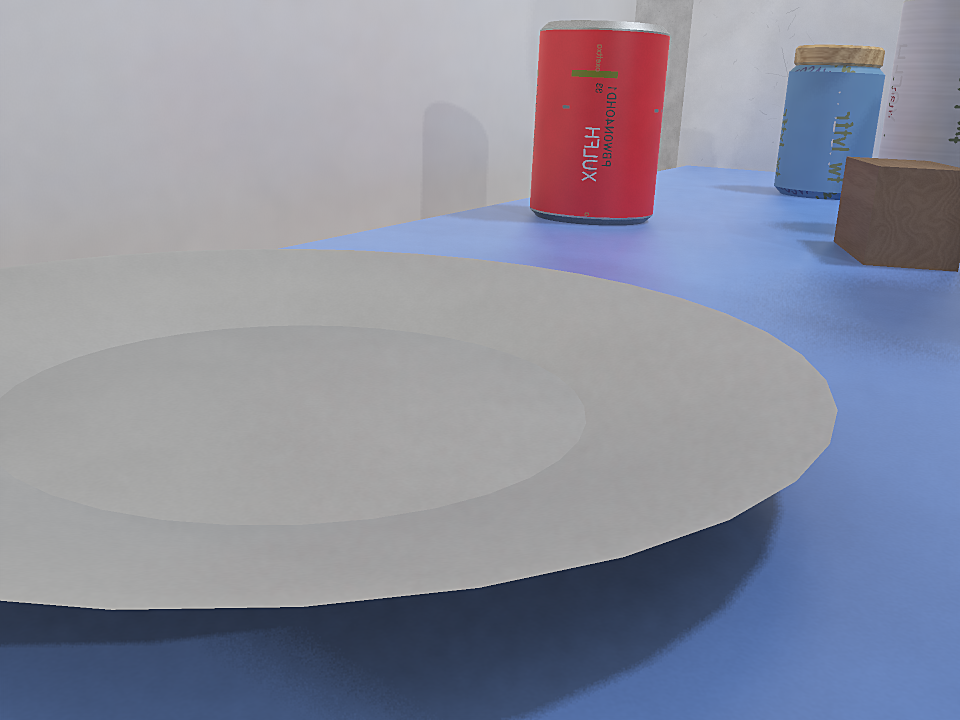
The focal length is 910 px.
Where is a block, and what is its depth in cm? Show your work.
Pixel: (900, 213)
Edge pixels: (895, 266), (903, 160)
Span in the image = sqrt((903 - 895)**2 + (266 - 160)**2) = 106 px
Actual span ~ 4.9 cm
Distance from the camera = focal length * actual span / span in the image = 910 * 4.9 / 106 = 42.1 cm
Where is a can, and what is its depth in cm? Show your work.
Pixel: (598, 121)
Edge pixels: (535, 118), (660, 126)
Span in the image = sqrt((660 - 535)**2 + (126 - 118)**2) = 125 px
Actual span ~ 7.1 cm
Distance from the camera = focal length * actual span / span in the image = 910 * 7.1 / 125 = 51.7 cm
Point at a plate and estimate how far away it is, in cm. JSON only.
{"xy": [368, 425], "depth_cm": 18.5}
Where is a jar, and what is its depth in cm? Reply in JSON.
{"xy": [828, 117], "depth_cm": 70.7}
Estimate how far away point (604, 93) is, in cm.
49.7
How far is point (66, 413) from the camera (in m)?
0.18
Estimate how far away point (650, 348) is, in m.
0.22
